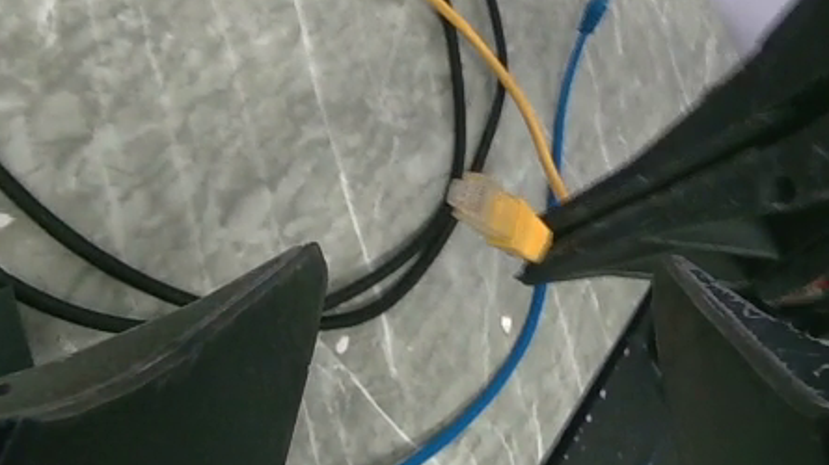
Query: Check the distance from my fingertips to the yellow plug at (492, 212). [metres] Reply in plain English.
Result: The gap is 0.036 m.
